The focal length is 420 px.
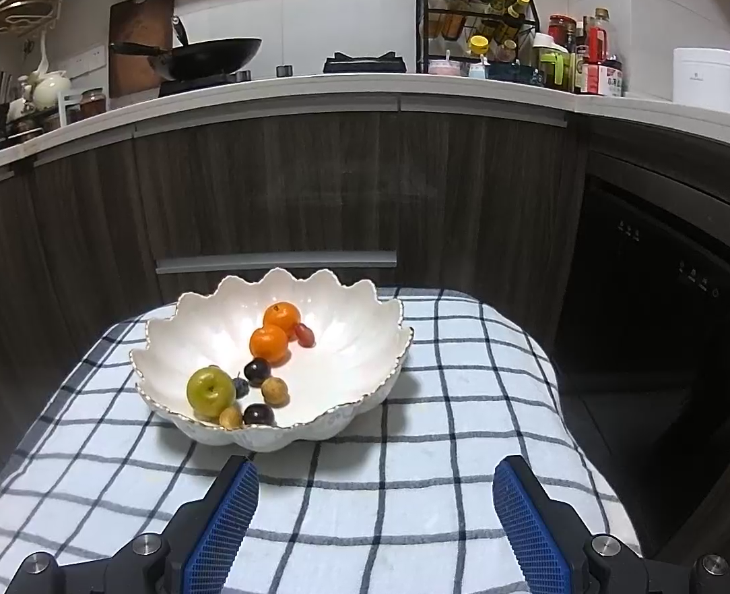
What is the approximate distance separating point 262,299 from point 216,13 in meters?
1.193

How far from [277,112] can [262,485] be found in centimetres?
70.7

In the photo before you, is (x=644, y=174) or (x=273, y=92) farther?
(x=273, y=92)

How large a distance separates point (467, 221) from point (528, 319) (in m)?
0.296

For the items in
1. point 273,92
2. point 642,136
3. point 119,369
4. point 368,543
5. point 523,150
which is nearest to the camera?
point 368,543

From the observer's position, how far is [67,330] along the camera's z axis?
3.295 feet

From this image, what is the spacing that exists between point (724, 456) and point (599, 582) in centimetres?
51.4

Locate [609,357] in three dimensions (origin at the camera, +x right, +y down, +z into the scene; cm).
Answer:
(46.1, 10.3, 68.6)

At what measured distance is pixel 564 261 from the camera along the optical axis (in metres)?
0.868

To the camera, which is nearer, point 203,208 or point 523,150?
point 523,150

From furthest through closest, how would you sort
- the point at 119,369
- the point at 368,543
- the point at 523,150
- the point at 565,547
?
the point at 523,150, the point at 119,369, the point at 368,543, the point at 565,547

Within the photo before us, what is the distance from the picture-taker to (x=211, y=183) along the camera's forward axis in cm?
83.6

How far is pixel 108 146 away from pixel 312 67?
70.3 cm

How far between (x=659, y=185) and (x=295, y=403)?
595 mm

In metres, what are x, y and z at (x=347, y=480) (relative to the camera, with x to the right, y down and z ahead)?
(-0.015, 0.144, 0.308)

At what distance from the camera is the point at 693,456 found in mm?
411

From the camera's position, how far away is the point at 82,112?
3.697ft

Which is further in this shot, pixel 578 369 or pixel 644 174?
pixel 578 369

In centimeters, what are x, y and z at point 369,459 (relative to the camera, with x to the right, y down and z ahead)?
(0.3, 13.4, 32.8)

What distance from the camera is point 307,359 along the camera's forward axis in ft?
1.486

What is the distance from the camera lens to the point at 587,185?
2.469 ft

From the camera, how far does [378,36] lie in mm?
1151

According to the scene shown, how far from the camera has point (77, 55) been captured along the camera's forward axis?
110.6 centimetres
